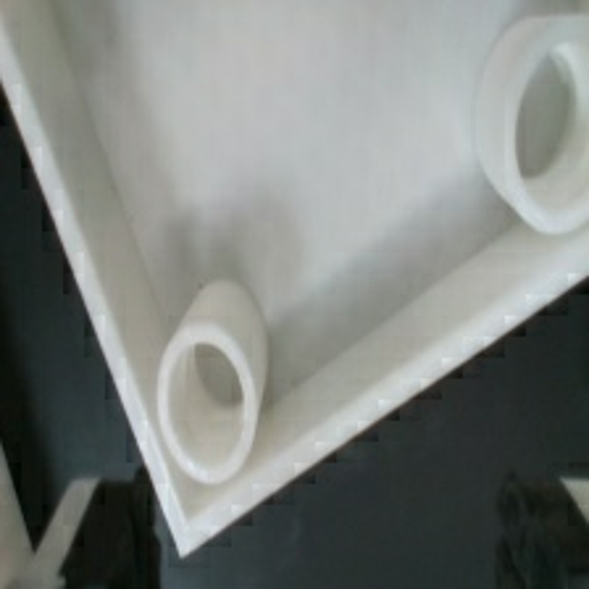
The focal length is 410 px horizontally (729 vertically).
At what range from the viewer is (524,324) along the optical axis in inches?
6.02

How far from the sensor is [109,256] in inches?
5.30

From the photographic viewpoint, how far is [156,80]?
0.467 ft

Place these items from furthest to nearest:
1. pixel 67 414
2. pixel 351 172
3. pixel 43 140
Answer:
pixel 67 414, pixel 351 172, pixel 43 140

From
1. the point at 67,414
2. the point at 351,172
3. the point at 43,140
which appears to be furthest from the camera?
the point at 67,414

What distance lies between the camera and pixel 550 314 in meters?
0.151

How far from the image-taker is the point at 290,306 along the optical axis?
0.153 meters

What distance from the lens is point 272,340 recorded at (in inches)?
6.16

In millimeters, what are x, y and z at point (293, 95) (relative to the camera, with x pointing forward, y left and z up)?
(140, 2, 37)

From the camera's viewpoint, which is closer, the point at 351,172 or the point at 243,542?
the point at 351,172

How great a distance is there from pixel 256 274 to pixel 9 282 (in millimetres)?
99

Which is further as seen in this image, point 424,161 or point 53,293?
point 53,293

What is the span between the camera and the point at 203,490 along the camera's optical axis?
0.140 meters

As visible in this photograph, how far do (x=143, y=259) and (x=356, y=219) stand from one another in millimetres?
79

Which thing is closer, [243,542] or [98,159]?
[98,159]

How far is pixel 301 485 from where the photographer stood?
0.171 meters

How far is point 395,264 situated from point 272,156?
0.049 m

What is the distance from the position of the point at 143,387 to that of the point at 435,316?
0.094 metres

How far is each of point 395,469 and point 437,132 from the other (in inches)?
2.99

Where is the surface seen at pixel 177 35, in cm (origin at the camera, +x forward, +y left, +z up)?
(13.9, 4.1, 4.8)

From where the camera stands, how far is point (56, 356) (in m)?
0.168

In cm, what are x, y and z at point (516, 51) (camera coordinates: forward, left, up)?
(11.5, -6.0, 3.7)

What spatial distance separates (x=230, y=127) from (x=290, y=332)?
0.047 m
